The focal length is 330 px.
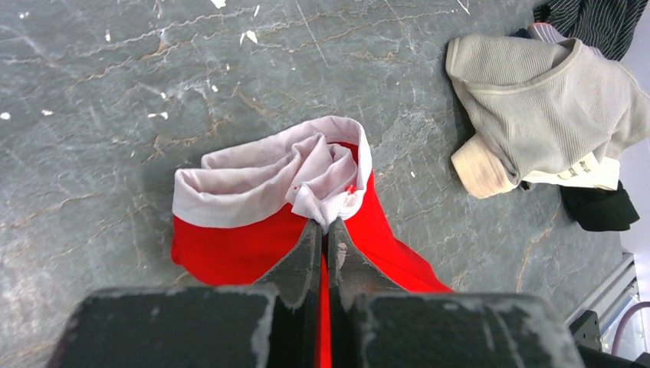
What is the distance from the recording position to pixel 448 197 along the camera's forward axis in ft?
0.97

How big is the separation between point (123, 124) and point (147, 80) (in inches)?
1.02

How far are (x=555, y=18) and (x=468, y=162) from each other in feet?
0.90

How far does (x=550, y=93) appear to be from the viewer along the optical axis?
0.29 m

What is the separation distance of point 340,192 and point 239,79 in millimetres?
96

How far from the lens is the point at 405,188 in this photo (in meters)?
0.27

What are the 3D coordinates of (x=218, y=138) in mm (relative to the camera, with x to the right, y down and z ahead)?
(-63, -26, 187)

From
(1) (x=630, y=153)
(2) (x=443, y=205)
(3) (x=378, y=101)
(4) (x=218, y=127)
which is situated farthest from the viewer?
(1) (x=630, y=153)

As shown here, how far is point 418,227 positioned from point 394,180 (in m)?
0.05

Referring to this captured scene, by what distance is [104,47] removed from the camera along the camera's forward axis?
15.8 cm

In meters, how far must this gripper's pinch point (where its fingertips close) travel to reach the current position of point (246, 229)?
0.05

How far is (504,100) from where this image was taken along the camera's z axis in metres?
0.28

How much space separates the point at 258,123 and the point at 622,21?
550 millimetres

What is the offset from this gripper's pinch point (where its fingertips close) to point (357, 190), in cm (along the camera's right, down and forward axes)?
(1.5, -1.6, 0.9)

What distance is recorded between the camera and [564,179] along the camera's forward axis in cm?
36.6

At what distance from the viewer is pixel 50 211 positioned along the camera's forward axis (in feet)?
0.47

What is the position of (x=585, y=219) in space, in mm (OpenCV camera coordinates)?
(321, 44, 413)

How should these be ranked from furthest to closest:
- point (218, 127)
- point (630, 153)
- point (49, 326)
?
point (630, 153) → point (218, 127) → point (49, 326)

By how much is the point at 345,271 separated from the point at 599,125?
0.34 m

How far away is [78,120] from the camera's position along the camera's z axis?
0.15 meters

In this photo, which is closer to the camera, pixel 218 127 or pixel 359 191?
pixel 359 191

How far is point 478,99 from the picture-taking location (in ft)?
0.92

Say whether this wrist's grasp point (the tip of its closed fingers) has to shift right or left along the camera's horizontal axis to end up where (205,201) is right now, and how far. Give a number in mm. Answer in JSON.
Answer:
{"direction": "left", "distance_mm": 59}

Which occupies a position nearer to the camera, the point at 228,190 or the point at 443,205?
the point at 228,190

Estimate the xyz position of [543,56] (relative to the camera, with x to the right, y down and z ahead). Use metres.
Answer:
(0.191, -0.115, 0.293)

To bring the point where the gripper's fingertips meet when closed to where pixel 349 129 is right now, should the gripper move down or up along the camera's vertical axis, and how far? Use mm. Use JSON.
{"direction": "up", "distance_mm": 50}
